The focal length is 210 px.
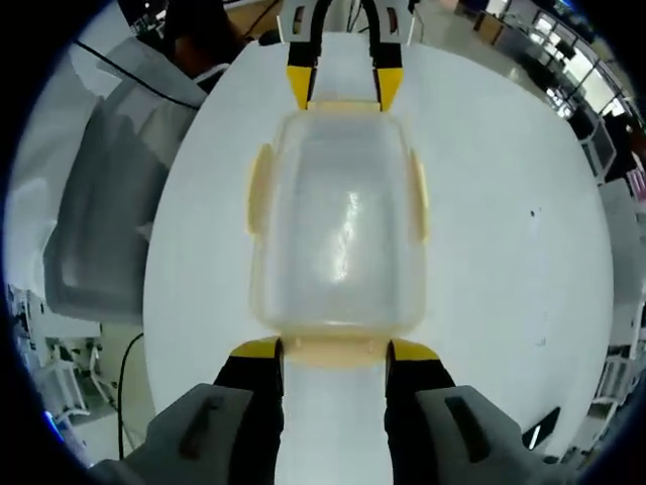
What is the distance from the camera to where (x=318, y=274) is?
188mm

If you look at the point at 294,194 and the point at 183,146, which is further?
the point at 183,146

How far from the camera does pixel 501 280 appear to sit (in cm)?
20.8

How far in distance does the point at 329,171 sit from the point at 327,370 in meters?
0.202

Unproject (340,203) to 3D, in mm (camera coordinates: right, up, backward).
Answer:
(8, 41, -201)

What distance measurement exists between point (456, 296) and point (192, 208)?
1.115 feet

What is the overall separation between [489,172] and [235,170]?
1.170 feet

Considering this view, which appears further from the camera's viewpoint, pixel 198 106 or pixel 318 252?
pixel 198 106

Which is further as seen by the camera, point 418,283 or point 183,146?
point 183,146

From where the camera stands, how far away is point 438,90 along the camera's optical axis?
281 mm

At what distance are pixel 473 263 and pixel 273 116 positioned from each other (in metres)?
0.332

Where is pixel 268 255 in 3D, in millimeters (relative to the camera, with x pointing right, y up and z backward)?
(-58, -8, -192)

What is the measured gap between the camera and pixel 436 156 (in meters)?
0.244

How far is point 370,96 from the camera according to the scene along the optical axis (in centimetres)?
26.9

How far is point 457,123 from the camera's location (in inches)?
10.28

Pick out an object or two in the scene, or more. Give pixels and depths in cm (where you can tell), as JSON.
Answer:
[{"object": "grey mesh chair", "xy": [101, 222]}, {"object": "container", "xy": [338, 222], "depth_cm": 19.8}]

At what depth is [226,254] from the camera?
22.0 centimetres

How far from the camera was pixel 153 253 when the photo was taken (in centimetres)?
22.2
